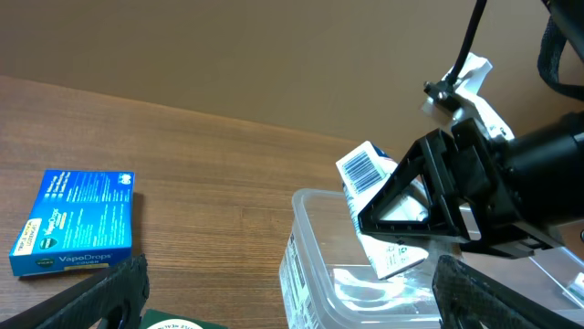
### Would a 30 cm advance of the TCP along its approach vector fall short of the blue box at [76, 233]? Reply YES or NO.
NO

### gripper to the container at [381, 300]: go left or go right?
Right

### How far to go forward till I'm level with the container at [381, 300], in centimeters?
15.3 cm

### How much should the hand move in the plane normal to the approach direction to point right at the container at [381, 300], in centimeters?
Right 9.8 cm, then down 20.1 cm

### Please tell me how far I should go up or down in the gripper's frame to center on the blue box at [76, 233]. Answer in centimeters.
Down 8.9 cm

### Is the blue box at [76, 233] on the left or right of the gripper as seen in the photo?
Left

